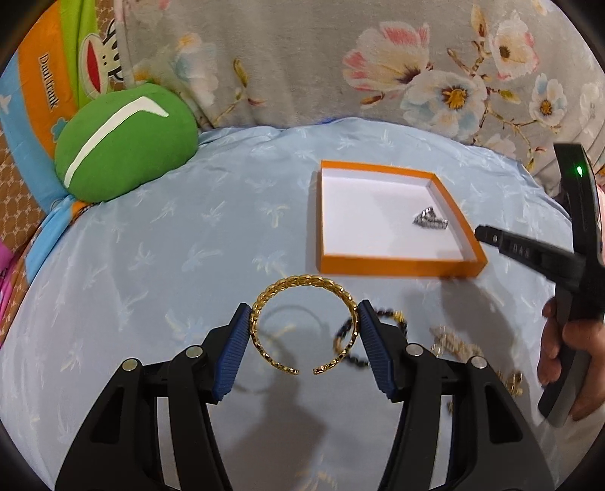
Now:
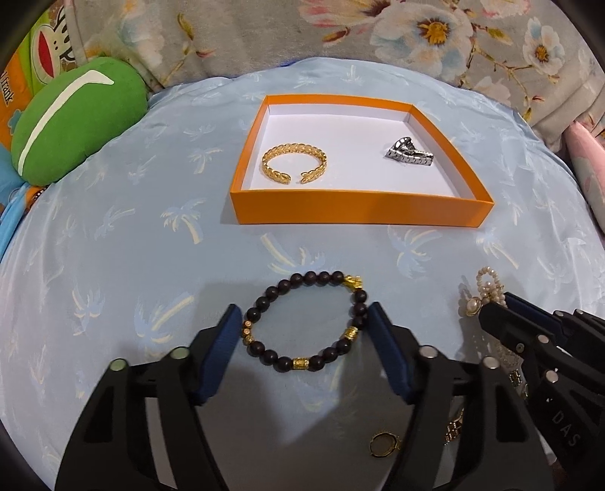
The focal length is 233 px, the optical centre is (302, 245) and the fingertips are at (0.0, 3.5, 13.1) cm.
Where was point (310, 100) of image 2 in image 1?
[355, 167]
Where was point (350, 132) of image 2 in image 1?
[387, 198]
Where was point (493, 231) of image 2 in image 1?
[487, 278]
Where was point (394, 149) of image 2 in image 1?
[421, 217]
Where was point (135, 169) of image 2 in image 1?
[208, 211]
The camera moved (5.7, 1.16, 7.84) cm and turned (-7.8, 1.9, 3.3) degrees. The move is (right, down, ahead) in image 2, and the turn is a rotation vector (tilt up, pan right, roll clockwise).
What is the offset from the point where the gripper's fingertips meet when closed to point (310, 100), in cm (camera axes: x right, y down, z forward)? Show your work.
Same point in image 1: (355, 167)
Lens distortion: too large to triangulate
Estimated depth ≈ 26.8 cm
Right of the camera ≈ 1.1 cm
Down from the camera ≈ -19.3 cm
Offset = (right, down, depth) − fingertips = (1.1, -19.3, 26.8) − (0.0, 3.5, 13.1) = (1.1, -22.8, 13.7) cm
Would closing now pinch that exact spot? no
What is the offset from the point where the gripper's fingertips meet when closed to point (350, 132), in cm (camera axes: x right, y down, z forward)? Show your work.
Same point in image 1: (387, 198)
Lens distortion: too large to triangulate
Estimated depth ≈ 25.3 cm
Right of the camera ≈ 5.8 cm
Down from the camera ≈ -13.7 cm
Offset = (right, down, depth) − fingertips = (5.8, -13.7, 25.3) − (0.0, 3.5, 13.1) = (5.8, -17.2, 12.2) cm
Would closing now pinch that exact spot? no
